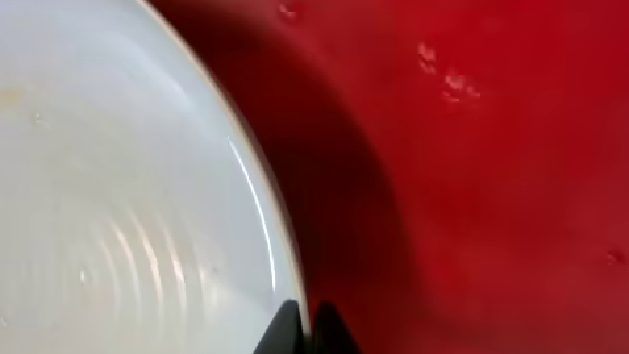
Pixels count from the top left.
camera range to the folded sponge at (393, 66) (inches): not in view
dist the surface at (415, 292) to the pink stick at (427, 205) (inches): not in this picture
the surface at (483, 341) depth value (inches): 4.0
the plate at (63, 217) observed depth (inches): 4.7
